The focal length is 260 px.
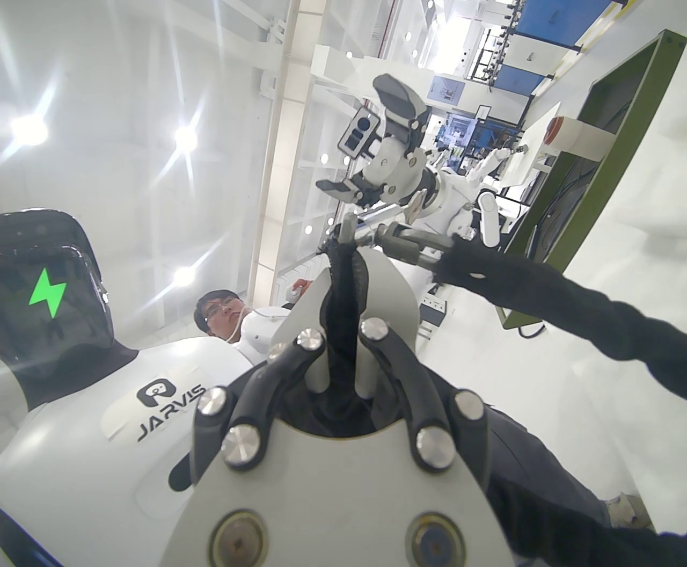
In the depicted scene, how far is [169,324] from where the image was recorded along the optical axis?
4.41m

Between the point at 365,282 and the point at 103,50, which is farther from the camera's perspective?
the point at 103,50

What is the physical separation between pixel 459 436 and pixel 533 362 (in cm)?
236.8

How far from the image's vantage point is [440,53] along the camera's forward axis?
19.506 ft

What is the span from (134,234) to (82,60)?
2.12 m

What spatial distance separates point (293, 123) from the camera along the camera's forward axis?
5004 millimetres

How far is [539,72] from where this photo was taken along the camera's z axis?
13.236 ft

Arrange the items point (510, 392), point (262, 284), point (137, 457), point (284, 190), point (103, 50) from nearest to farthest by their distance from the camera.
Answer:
point (137, 457) → point (510, 392) → point (103, 50) → point (284, 190) → point (262, 284)

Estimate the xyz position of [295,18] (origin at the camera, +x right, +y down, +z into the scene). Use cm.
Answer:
(-87.6, -469.0, 443.9)

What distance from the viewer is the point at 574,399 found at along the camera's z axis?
4.340ft

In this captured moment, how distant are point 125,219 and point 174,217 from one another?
67.1 centimetres

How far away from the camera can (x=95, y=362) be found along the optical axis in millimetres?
331

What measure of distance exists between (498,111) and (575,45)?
147.0cm

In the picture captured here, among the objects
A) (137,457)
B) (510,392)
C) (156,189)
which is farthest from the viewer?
(156,189)

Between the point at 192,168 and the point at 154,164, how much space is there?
555mm

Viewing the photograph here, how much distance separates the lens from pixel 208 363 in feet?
1.03

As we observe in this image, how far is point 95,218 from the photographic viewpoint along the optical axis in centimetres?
310.3

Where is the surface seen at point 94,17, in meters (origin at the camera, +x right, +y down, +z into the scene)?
(-2.758, -2.838, 2.394)

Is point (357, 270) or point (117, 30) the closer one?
point (357, 270)

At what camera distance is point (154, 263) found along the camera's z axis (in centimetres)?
391.2

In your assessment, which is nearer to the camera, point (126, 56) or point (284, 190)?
point (126, 56)

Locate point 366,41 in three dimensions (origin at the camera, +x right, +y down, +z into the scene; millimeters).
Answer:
(530, -5165, 5472)

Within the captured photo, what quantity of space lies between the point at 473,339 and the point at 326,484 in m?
3.59
